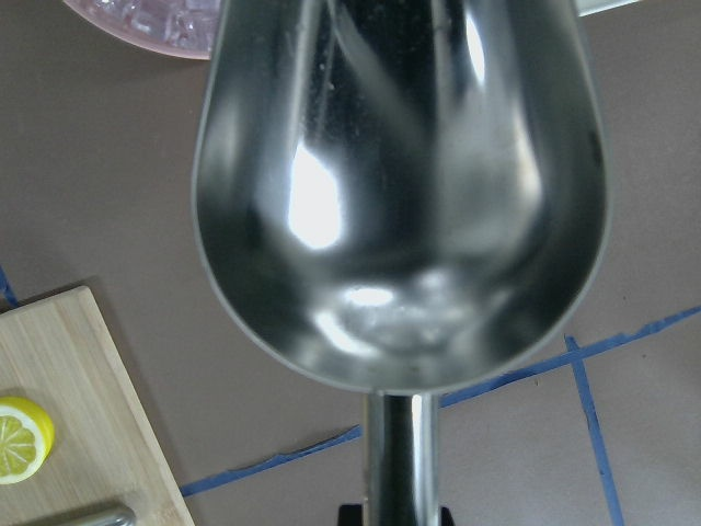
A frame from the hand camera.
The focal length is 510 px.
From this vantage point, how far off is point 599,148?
10.5 centimeters
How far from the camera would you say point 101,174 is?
36.0 centimeters
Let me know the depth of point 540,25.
10.4 centimeters
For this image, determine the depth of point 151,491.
38.3 centimeters
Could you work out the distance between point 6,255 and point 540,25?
38.8 centimeters
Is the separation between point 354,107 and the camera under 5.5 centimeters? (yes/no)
No
